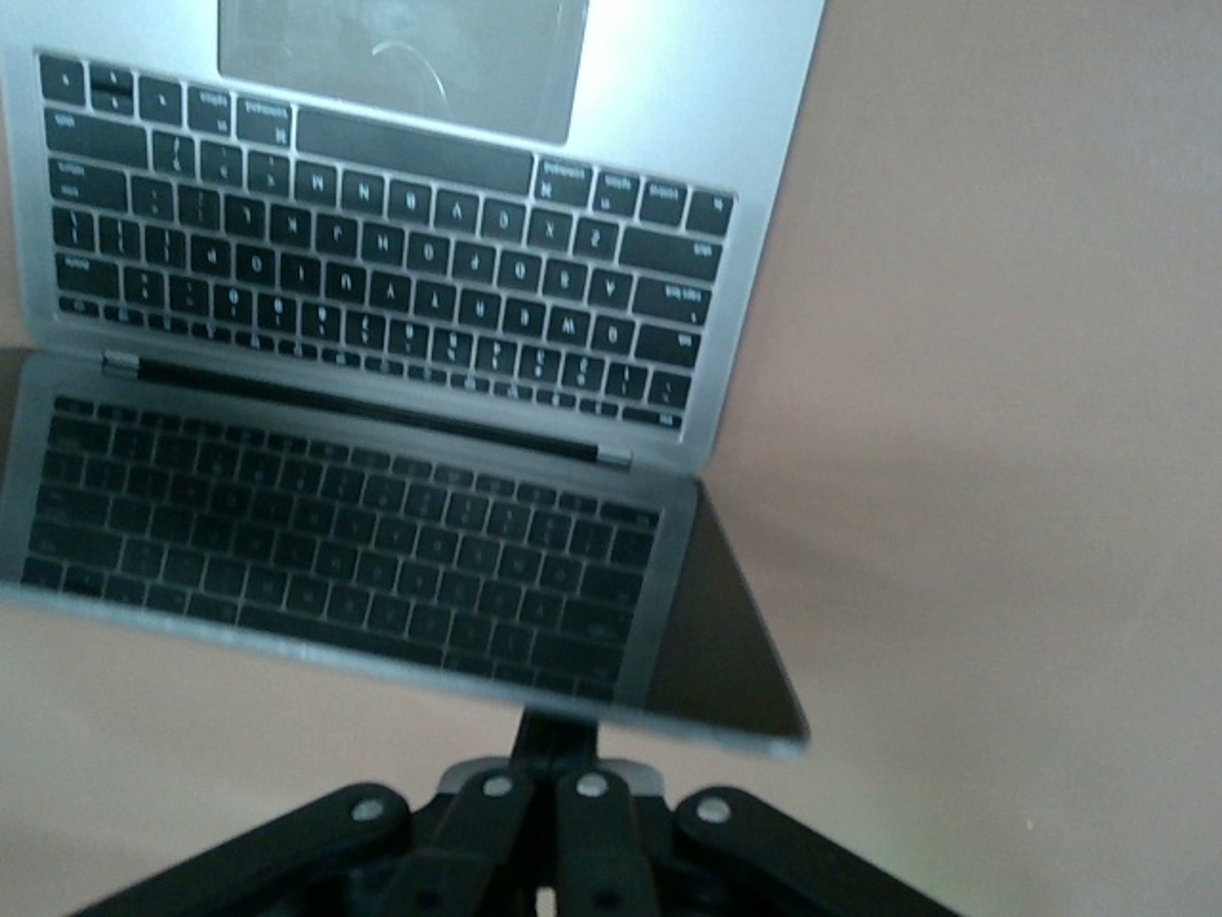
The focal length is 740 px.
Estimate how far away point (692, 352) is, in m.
0.31
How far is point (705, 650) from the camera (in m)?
0.19
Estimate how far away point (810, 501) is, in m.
0.34
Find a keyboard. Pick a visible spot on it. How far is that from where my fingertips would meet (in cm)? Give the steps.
Where the fingertips would meet: at (567, 730), depth ~ 16.4 cm
Keyboard: at (226, 218), depth ~ 29.9 cm
Ahead = object depth - fingertip depth = 29.9 - 16.4 = 13.5 cm
Right of the fingertips ~ -14.8 cm
Down from the fingertips ~ -15.9 cm
Distance = sqrt(ahead**2 + right**2 + down**2) = sqrt(13.5**2 + (-14.8)**2 + (-15.9)**2) = 25.6 cm
